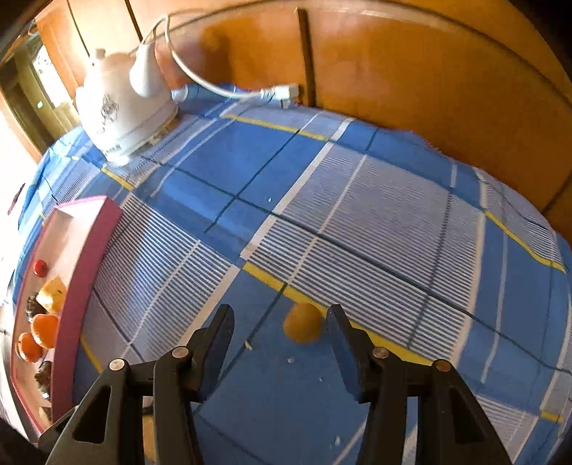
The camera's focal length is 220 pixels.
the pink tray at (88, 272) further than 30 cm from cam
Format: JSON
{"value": false}
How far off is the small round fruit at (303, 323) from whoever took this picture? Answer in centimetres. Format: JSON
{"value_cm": 12}
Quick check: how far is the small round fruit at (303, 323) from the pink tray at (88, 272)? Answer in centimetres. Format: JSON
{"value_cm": 20}
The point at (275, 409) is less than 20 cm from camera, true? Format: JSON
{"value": true}
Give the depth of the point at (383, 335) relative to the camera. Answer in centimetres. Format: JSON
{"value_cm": 12}
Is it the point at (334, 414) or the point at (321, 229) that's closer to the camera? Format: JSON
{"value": "point at (334, 414)"}
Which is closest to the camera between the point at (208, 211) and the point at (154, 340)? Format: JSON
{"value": "point at (154, 340)"}
